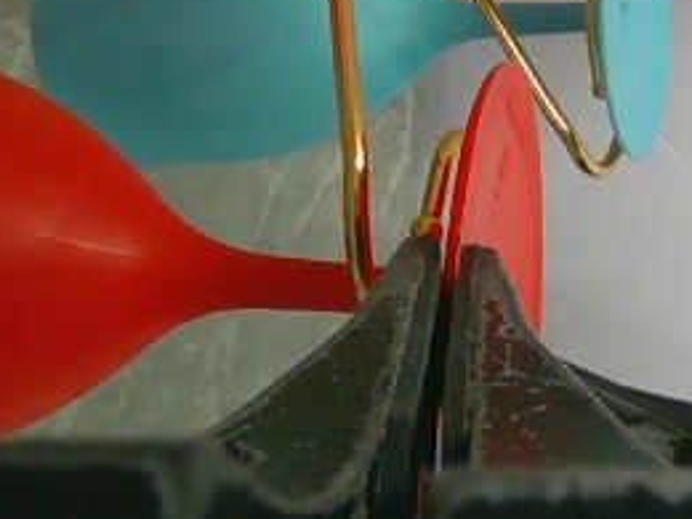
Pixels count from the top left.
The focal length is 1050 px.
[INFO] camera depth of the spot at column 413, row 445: 3 inches
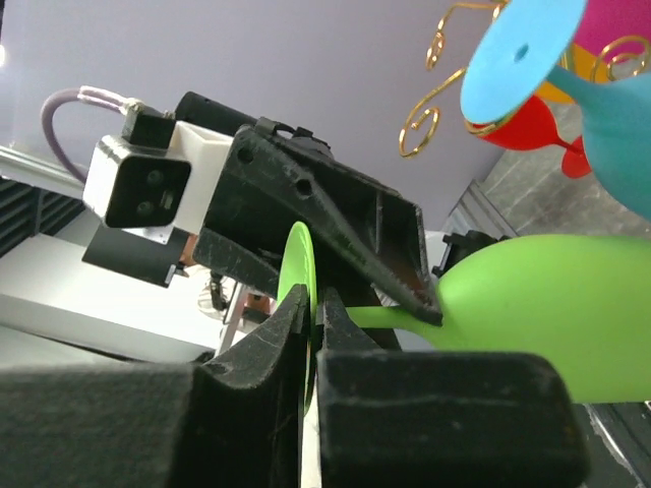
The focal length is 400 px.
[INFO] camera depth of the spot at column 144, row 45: 27 inches
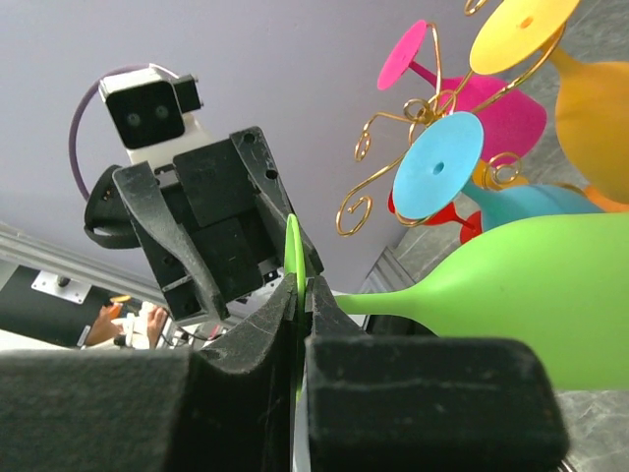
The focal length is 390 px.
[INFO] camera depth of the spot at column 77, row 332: 36 inches
